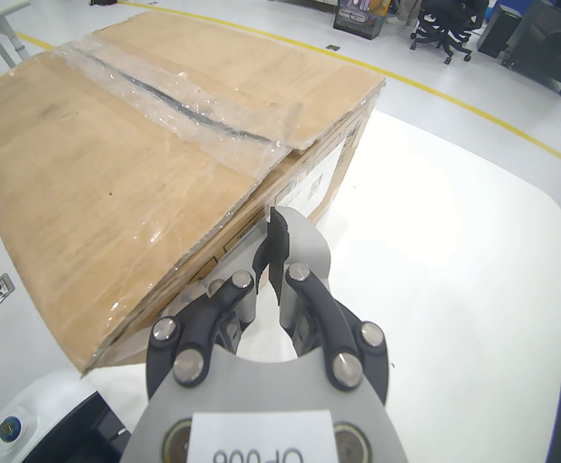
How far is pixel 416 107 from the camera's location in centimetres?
150.2

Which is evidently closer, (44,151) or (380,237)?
(44,151)

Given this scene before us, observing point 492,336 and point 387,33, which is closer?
point 492,336

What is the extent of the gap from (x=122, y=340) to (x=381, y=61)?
8.474 ft

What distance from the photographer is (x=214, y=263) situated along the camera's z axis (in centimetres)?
10.7

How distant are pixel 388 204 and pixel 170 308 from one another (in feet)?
1.002

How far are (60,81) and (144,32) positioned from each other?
0.098 metres

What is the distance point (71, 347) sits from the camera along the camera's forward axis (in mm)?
71

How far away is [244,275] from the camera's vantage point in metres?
0.087

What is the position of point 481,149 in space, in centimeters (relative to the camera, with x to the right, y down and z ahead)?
(142.3, -50.7, 130.3)

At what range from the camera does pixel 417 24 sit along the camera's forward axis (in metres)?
2.283

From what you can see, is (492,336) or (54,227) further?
(492,336)

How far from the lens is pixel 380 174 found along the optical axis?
1.080ft

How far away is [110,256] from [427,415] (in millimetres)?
294

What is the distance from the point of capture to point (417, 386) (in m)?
0.195

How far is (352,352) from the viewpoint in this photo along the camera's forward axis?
6.0 centimetres

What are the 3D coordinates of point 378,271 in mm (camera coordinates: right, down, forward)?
(130, 57, 254)
